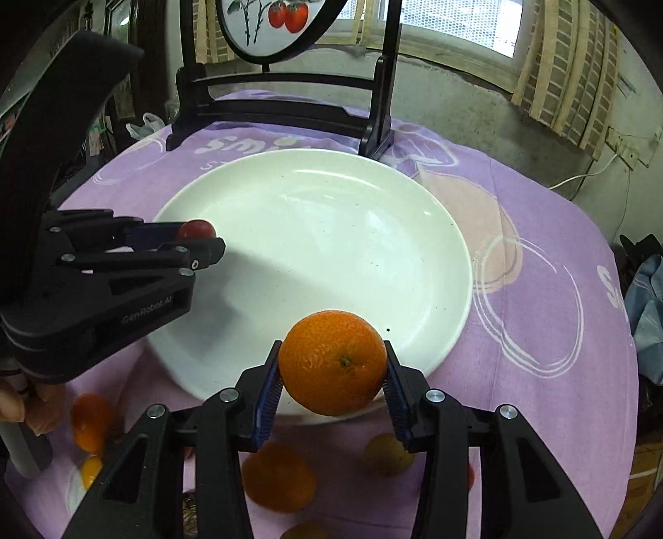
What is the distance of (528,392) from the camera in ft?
0.443

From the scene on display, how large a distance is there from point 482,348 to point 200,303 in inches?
8.14

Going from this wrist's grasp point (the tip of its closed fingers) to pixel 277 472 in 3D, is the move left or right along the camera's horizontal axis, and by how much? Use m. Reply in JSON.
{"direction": "left", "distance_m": 0.027}

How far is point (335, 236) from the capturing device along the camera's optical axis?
0.211m

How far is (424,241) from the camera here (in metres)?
0.202

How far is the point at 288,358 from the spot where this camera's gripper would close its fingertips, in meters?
0.039

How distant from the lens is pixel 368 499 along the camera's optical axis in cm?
10.7

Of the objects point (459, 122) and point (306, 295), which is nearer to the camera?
point (306, 295)

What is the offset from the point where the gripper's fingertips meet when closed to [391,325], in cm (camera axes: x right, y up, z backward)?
(3.8, 0.9, -3.6)

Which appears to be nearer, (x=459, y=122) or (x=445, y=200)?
(x=445, y=200)

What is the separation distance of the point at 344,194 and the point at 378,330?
141 millimetres

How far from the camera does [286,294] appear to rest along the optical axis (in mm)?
177

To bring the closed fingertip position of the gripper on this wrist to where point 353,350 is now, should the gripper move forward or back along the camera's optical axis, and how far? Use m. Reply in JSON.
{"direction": "back", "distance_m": 0.037}

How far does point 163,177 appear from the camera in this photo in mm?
270

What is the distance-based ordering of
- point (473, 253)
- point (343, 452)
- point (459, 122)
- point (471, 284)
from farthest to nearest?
point (459, 122), point (473, 253), point (471, 284), point (343, 452)

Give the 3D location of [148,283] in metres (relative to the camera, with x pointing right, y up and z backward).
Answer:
(-0.071, 0.000, -0.080)

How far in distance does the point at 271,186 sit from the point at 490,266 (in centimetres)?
22.5

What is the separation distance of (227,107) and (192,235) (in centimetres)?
32.8

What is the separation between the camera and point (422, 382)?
85 mm

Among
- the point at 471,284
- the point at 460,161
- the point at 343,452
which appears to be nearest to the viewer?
the point at 343,452

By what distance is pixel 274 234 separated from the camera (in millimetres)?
210

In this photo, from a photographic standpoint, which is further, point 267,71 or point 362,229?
point 267,71

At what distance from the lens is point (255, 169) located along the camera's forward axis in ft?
0.783

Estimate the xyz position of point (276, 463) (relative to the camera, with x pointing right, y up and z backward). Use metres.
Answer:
(-0.027, -0.085, -0.097)

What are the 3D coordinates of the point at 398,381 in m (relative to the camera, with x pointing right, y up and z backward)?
(0.024, -0.035, -0.085)

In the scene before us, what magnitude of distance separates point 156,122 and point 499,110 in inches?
52.63

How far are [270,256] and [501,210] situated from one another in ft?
0.842
